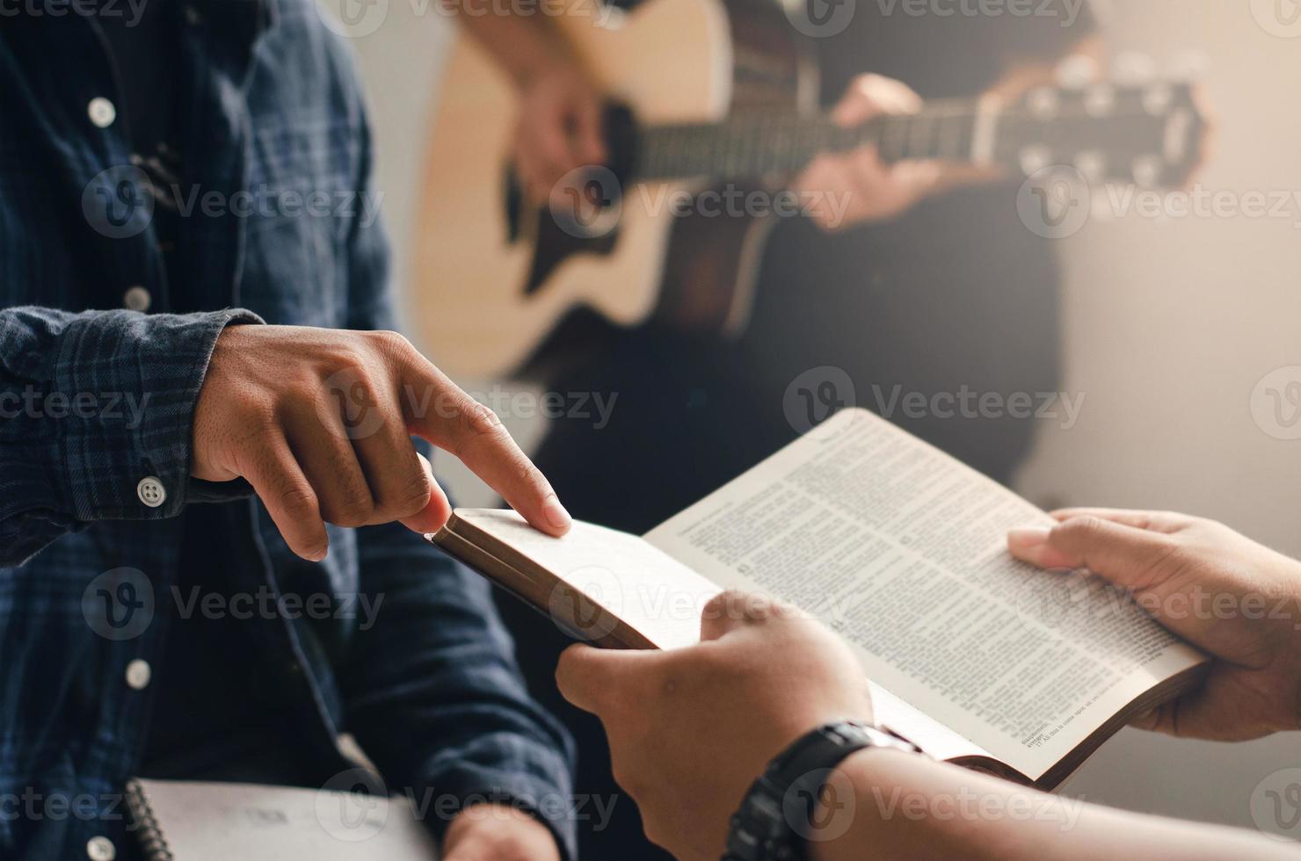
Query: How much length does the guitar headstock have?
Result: approx. 0.18 meters
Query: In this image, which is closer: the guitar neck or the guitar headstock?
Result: the guitar headstock
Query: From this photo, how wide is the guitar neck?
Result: approx. 0.04 meters
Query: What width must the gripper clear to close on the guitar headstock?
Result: approx. 0.09 meters
